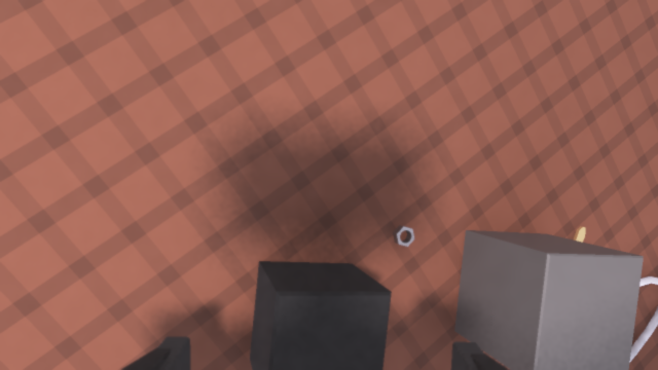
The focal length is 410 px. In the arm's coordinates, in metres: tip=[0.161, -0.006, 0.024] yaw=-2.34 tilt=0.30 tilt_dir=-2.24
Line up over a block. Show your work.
Block: pixel (318, 318)
Where the gripper would land: (305, 332)
Error right in the image ≈ 0.006 m
Error up in the image ≈ 0.006 m
Image right, in the arm's axes = (cos(yaw), sin(yaw)) = (cos(-2.34), sin(-2.34)) = (-0.696, -0.718)
Image up, in the arm's axes = (-sin(yaw), cos(yaw)) = (0.718, -0.696)
Move = error right × image right + error up × image up = 0.006 × (-0.696, -0.718) + 0.006 × (0.718, -0.696) = (0.000, -0.008) m
New position = tip + move = (0.161, -0.006) + (0.000, -0.008) = (0.161, -0.014) m
Length of the move = √(0.000² + (-0.008)²) = 0.008 m
Lined up to begin with (within 0.02 m)? 0.008 < 0.02, so yes
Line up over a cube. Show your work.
Cube: pixel (548, 301)
Where the gripper would land: (305, 332)
Error right in the image ≈ 0.107 m
Error up in the image ≈ 0.006 m
Image right, in the arm's axes = (cos(yaw), sin(yaw)) = (cos(-2.34), sin(-2.34)) = (-0.696, -0.718)
Image up, in the arm's axes = (-sin(yaw), cos(yaw)) = (0.718, -0.696)
Move = error right × image right + error up × image up = 0.107 × (-0.696, -0.718) + 0.006 × (0.718, -0.696) = (-0.070, -0.081) m
New position = tip + move = (0.161, -0.006) + (-0.070, -0.081) = (0.091, -0.087) m
Length of the move = √((-0.070)² + (-0.081)²) = 0.107 m
Lined up to begin with (within 0.02 m)? 0.107 ≥ 0.02, so no
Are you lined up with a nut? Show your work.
Nut: pixel (408, 237)
Where the gripper would land: (305, 332)
Error right in the image ≈ 0.069 m
Error up in the image ≈ 0.025 m
Image right, in the arm's axes = (cos(yaw), sin(yaw)) = (cos(-2.34), sin(-2.34)) = (-0.696, -0.718)
Image up, in the arm's axes = (-sin(yaw), cos(yaw)) = (0.718, -0.696)
Move = error right × image right + error up × image up = 0.069 × (-0.696, -0.718) + 0.025 × (0.718, -0.696) = (-0.030, -0.067) m
New position = tip + move = (0.161, -0.006) + (-0.030, -0.067) = (0.131, -0.073) m
Length of the move = √((-0.030)² + (-0.067)²) = 0.073 m
Lined up (within 0.02 m)? 0.073 ≥ 0.02, so no
